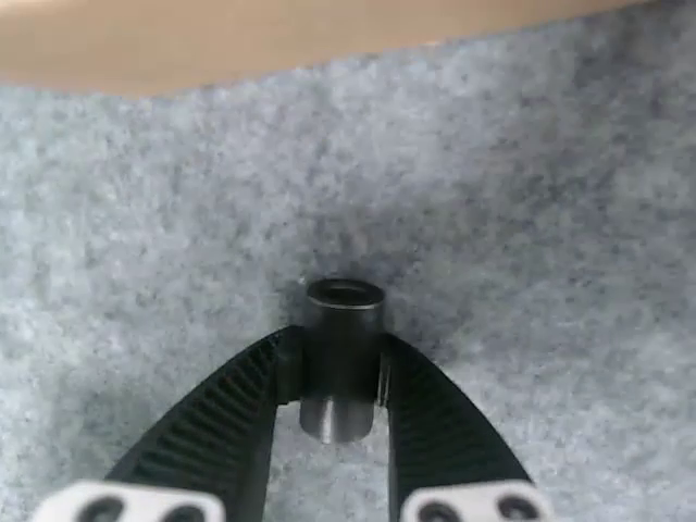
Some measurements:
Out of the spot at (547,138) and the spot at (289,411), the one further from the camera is the spot at (289,411).
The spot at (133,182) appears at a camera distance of 4.6 in.
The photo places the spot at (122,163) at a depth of 4.6 in.
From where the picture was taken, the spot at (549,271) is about 4.4 in away.
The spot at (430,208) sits 4.4 in from the camera.
